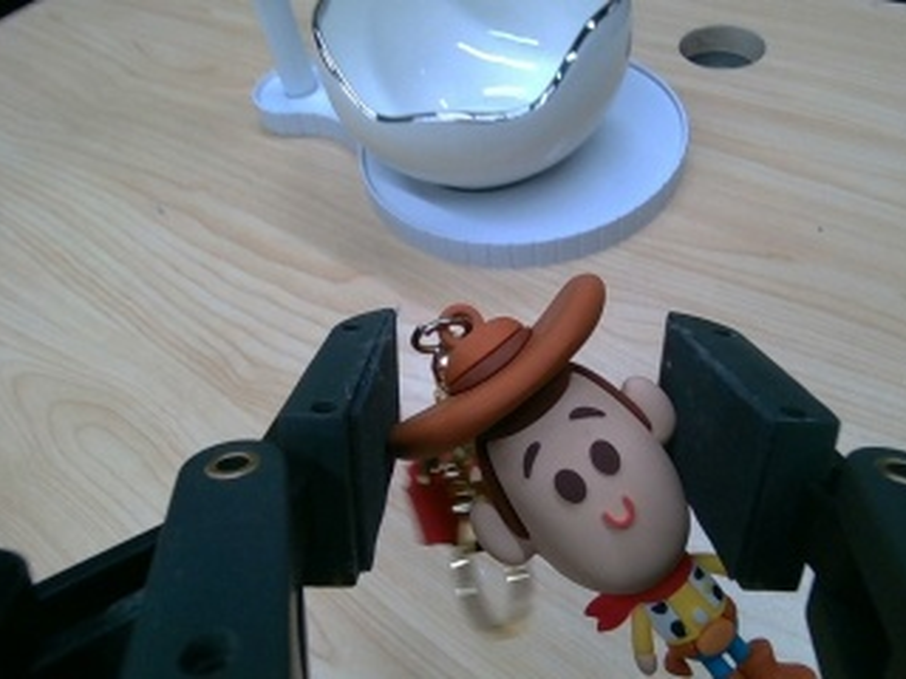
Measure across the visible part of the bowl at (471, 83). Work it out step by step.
Physical size ≈ 11.7 cm
Edges: (329, 94), (612, 94)
Apparent size = 612 - 329 = 283 px
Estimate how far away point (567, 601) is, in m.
0.20
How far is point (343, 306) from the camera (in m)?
0.28
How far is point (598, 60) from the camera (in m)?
0.24
